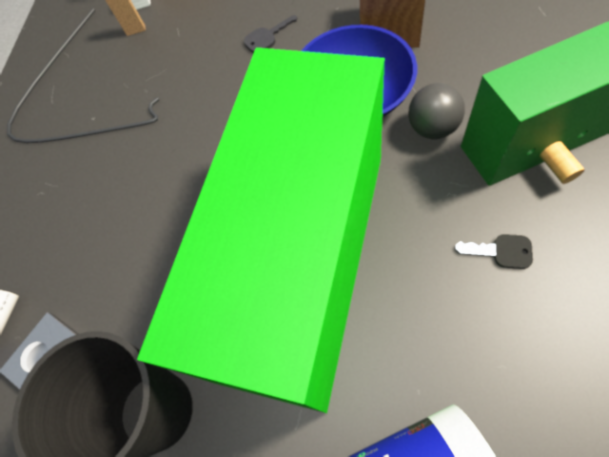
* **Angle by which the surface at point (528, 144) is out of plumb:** 1 deg
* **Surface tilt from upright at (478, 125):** 0 deg
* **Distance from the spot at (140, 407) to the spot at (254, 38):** 31.7 centimeters
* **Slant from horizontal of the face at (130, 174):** 0 deg
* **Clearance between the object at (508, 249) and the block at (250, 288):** 6.1 centimeters
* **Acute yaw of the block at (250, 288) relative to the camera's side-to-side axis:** 76 deg
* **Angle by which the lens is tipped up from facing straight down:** 26 deg
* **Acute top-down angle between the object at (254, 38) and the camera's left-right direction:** 36 deg
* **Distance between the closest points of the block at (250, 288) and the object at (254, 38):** 10.7 centimeters
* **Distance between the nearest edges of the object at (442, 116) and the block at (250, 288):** 2.9 centimeters
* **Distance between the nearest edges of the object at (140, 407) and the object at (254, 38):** 27.6 centimeters
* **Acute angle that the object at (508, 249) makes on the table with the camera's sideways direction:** 8 deg
